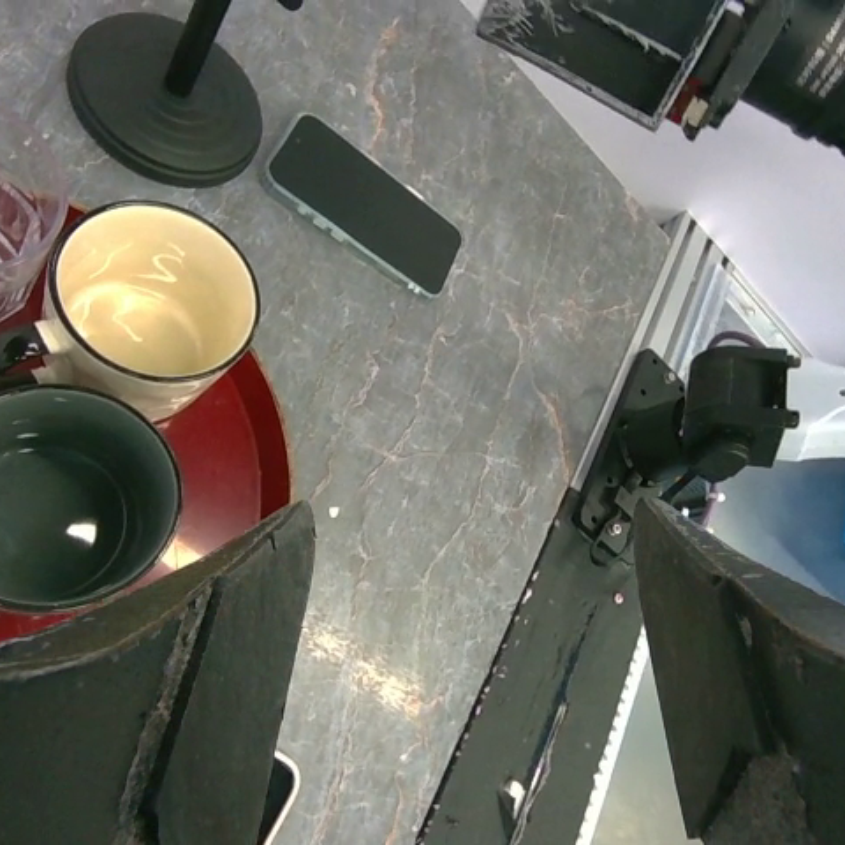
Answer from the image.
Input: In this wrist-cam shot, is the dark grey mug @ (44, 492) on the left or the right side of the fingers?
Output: Pretty sure it's left.
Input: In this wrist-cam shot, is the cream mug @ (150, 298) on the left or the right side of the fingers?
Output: Pretty sure it's left.
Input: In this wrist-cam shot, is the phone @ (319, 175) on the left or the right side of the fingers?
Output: Pretty sure it's left.
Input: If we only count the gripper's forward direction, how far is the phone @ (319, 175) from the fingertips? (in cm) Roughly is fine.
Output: 36cm.
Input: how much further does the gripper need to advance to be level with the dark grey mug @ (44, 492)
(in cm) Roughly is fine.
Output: 10cm from the fingertips.
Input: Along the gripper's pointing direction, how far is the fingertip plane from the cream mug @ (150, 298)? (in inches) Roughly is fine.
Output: Estimated 8in.
